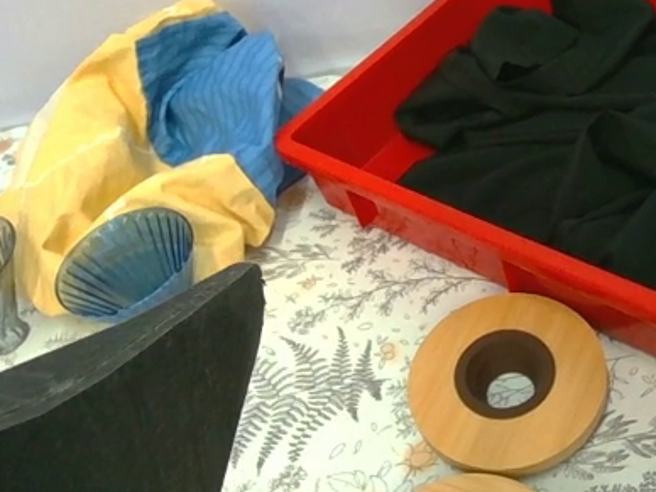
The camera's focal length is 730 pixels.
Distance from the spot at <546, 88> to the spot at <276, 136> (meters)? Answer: 0.210
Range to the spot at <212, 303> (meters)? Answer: 0.128
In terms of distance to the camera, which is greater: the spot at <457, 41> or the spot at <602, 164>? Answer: spot at <457, 41>
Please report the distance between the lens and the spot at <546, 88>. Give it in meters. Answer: 0.537
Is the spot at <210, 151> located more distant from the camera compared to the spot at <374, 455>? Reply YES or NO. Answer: YES
